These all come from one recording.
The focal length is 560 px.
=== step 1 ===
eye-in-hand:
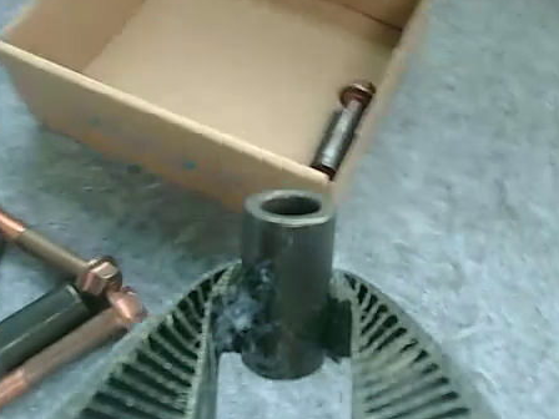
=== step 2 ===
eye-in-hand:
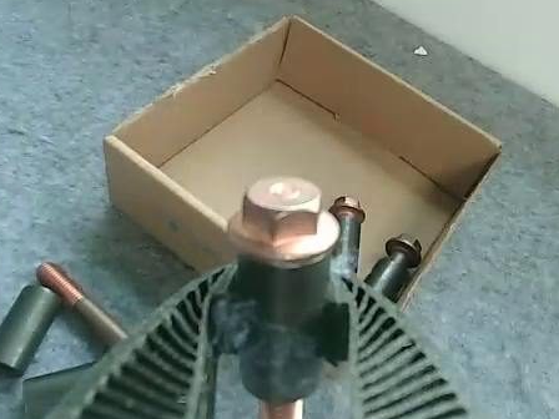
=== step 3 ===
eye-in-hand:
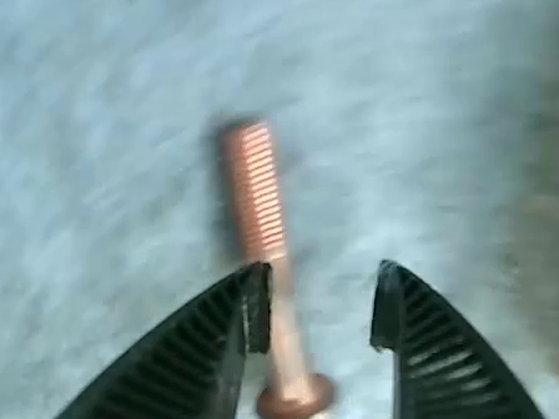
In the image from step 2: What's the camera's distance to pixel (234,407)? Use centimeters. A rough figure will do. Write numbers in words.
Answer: Twenty-five centimetres.
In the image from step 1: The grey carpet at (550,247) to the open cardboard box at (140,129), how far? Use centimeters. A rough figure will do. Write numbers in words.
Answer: Nineteen centimetres.
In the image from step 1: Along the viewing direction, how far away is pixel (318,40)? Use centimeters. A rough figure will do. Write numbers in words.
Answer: Thirty-one centimetres.
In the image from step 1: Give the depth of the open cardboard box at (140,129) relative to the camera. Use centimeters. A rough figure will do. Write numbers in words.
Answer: Twenty-three centimetres.
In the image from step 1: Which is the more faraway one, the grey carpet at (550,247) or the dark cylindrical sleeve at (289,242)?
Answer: The grey carpet.
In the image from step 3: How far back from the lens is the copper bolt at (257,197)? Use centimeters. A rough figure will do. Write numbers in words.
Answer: Thirteen centimetres.
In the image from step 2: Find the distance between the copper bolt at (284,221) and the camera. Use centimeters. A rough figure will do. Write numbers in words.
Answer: Ten centimetres.
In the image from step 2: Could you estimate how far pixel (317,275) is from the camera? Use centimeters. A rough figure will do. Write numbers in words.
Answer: Eleven centimetres.
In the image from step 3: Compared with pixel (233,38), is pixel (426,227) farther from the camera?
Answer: Yes.
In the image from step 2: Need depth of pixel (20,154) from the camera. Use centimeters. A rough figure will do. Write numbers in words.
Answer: Thirty-one centimetres.
